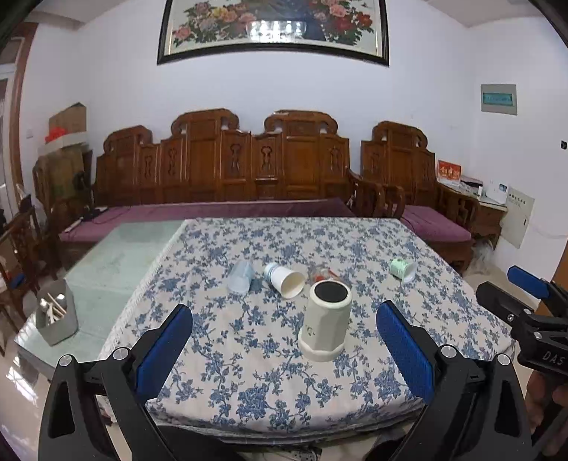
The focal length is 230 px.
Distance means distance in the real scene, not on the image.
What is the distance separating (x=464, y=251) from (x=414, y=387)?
1.595m

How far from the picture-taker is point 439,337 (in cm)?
38.1

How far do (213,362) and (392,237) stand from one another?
778mm

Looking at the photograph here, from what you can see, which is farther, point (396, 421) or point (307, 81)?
point (307, 81)

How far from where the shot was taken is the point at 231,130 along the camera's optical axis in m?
1.502

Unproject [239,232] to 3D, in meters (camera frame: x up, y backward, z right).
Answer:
(-0.007, -0.845, -0.168)

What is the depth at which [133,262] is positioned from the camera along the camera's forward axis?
632 mm

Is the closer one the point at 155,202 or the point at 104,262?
the point at 104,262

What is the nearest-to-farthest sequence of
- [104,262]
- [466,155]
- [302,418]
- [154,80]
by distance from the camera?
[302,418] → [104,262] → [154,80] → [466,155]

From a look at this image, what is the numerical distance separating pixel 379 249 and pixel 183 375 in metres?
0.697

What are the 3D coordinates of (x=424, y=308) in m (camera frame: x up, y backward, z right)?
(-0.193, -0.474, 0.354)

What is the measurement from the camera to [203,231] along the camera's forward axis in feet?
2.790

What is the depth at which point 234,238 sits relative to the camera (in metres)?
0.801

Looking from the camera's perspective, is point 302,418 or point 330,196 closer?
point 302,418

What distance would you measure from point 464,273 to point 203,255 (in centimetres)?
175.7

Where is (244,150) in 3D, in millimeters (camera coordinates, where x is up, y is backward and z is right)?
(573, -1538, -279)

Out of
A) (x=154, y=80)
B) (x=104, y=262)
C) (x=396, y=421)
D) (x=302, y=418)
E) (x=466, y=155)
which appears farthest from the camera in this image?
(x=466, y=155)

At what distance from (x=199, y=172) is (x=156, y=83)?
0.876m

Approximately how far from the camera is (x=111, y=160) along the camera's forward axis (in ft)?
4.820

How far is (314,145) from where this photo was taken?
1.551 meters

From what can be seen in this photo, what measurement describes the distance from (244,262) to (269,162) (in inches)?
45.04

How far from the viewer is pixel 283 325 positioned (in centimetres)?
44.5

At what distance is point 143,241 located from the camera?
77.2cm
